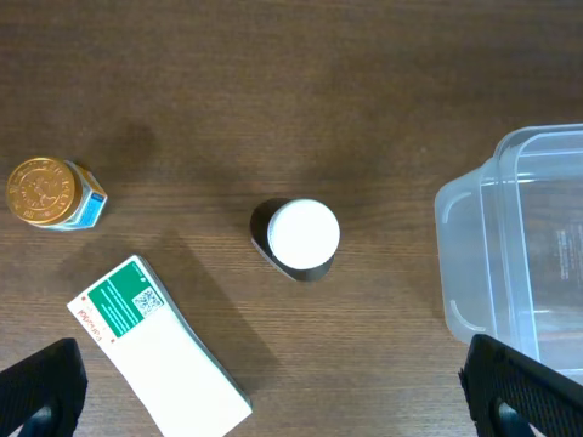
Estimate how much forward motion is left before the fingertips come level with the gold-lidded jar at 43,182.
13.6 centimeters
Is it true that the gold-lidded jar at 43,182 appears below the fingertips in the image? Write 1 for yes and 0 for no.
0
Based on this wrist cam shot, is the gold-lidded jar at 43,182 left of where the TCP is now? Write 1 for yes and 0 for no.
1
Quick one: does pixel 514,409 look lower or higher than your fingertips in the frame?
lower
